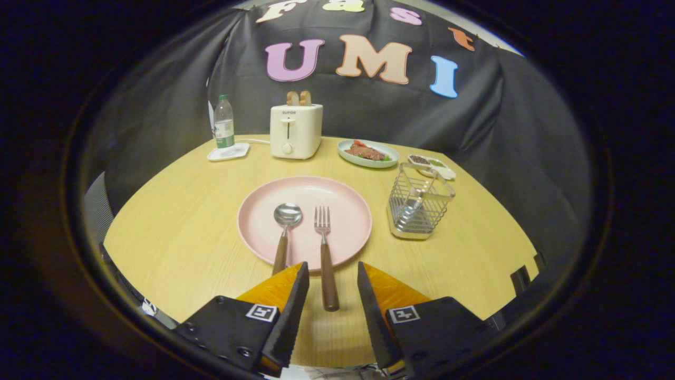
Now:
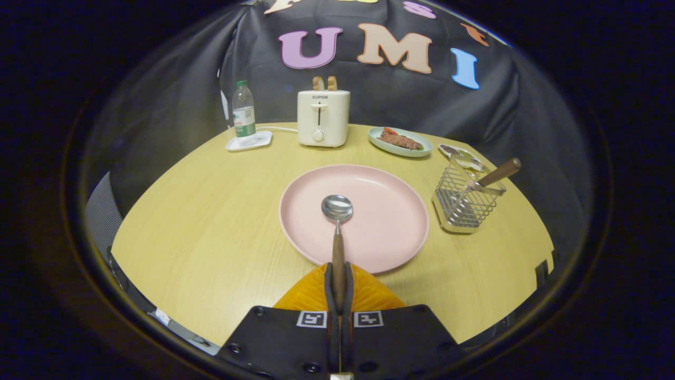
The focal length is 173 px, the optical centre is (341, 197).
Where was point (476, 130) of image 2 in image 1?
[453, 139]
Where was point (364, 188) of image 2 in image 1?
[319, 196]
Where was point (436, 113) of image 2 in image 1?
[412, 123]
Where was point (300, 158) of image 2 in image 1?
[270, 168]
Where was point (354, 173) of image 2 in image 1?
[311, 183]
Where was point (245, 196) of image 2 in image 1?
[217, 202]
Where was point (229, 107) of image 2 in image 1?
[214, 117]
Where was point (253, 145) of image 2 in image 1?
[231, 156]
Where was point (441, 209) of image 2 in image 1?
[391, 216]
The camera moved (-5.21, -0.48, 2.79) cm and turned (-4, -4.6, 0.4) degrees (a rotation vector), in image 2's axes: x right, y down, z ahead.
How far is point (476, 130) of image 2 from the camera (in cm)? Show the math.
Same point in image 1: (453, 139)
Lens distortion: too large to triangulate
Estimated depth ≈ 61.1 cm
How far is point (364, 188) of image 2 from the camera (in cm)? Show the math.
Same point in image 1: (319, 196)
Lens distortion: small
With the camera's turn undone = (319, 196) rotated by (4, 4.6, -0.4) degrees = (333, 184)
Shift in x = 333 - 364 = -31 px
Pixels from centre = 333 - 341 = -8 px
Depth = (focal length · move right - pixels from centre · move ahead) / shift = (173 · (-5.21) - (-8) · 2.79) / (-31) = (-901.33 - (-22.32)) / (-31) = -879.01 / (-31) = 28.4 cm
